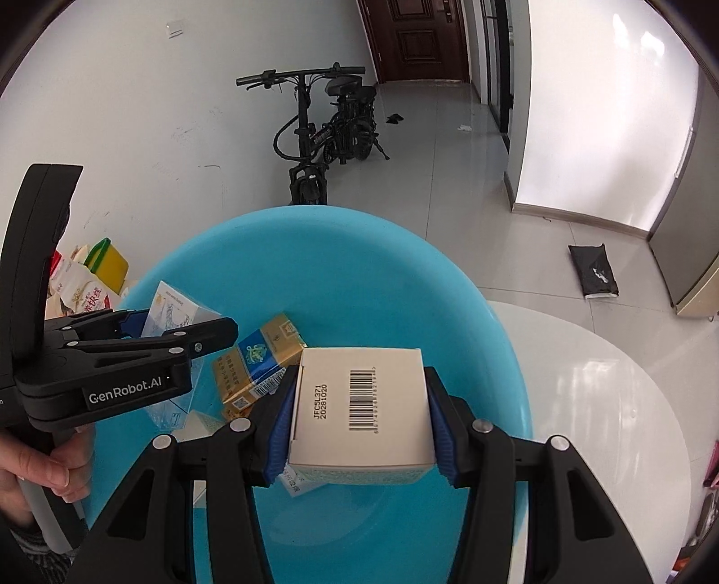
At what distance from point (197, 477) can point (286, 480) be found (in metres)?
0.129

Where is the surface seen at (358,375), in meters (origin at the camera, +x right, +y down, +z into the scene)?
(0.000, 0.029, 0.105)

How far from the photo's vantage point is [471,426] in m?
0.077

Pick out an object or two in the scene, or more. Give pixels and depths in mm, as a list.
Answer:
- white barcoded box (361, 411): 94 mm

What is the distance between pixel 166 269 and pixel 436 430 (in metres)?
0.232

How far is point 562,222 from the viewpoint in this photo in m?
1.126

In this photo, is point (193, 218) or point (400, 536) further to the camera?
point (193, 218)

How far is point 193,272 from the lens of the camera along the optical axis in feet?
0.672

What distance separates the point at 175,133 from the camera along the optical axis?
715mm

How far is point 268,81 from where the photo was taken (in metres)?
0.736

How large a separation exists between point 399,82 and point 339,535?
4114mm

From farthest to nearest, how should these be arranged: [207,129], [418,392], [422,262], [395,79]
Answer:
[395,79] > [207,129] > [422,262] > [418,392]

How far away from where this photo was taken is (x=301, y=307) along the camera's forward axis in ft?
0.739

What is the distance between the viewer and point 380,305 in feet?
0.568

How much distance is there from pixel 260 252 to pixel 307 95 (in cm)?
98.9

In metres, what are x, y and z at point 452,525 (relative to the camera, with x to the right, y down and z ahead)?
(0.041, 0.097, 0.085)

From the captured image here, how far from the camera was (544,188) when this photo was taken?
1049mm

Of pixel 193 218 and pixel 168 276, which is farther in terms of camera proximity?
pixel 193 218
